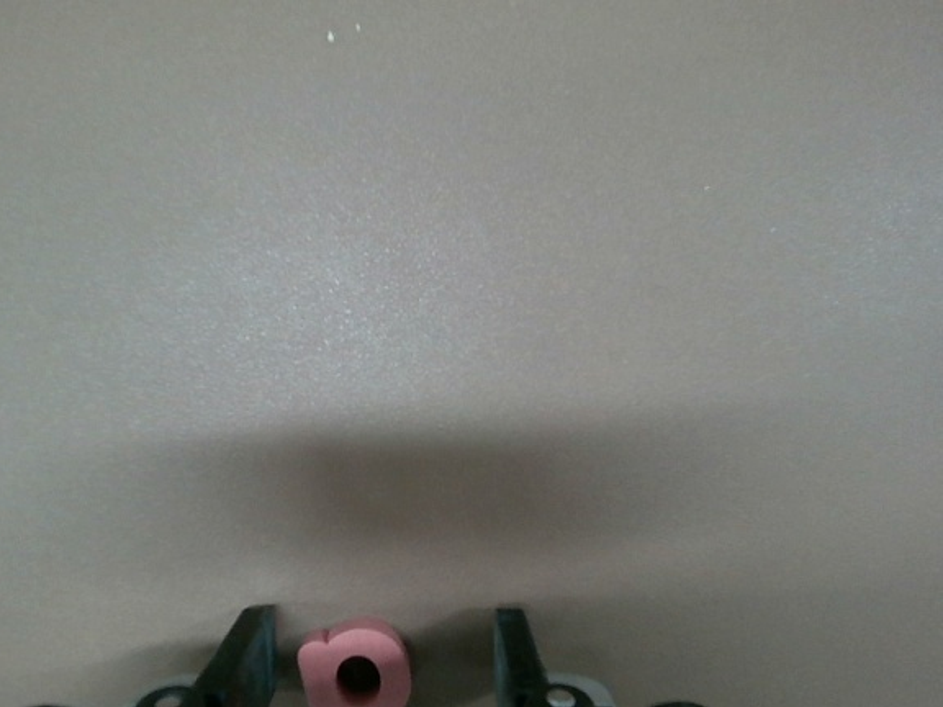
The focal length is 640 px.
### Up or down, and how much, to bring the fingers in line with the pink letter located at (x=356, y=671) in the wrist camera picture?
0.004 m down

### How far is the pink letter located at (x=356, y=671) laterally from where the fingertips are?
0.006 m to the left

